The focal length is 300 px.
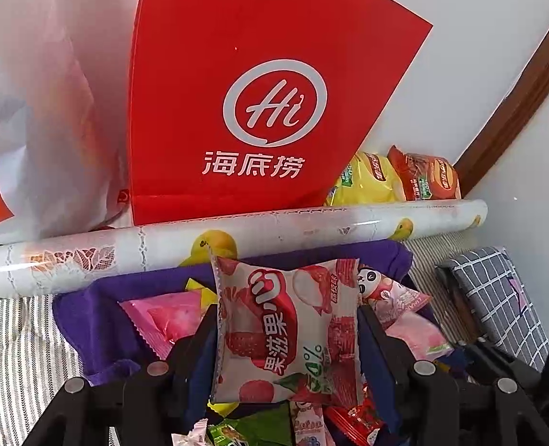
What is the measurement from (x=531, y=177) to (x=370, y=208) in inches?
19.56

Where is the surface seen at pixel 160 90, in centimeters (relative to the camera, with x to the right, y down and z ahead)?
(-8.0, -9.2, 17.9)

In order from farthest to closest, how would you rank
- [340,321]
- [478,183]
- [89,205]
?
[478,183]
[89,205]
[340,321]

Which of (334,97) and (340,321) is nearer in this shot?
(340,321)

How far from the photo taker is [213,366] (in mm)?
96

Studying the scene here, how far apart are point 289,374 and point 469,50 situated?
54.5cm

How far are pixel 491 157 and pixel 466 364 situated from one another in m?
0.599

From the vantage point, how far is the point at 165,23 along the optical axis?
141mm

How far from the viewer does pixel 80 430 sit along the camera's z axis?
0.047 meters

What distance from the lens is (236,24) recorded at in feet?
0.515

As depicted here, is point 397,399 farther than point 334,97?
No

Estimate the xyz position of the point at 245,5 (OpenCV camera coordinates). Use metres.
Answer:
(-0.020, -0.137, 0.148)

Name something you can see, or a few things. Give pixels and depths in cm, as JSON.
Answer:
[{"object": "long duck-print roll", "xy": [142, 253], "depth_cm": 21.9}, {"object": "purple cloth", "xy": [94, 316], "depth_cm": 18.7}, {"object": "red paper bag", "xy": [257, 95], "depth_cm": 20.8}, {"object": "red-and-white lychee snack packet", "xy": [288, 330], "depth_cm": 10.5}]

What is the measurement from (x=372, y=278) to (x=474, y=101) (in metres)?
0.472

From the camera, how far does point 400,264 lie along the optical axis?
0.322 meters

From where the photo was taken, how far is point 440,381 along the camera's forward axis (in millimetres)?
64

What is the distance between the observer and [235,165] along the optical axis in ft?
0.865

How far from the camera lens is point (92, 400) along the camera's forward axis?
6.2cm
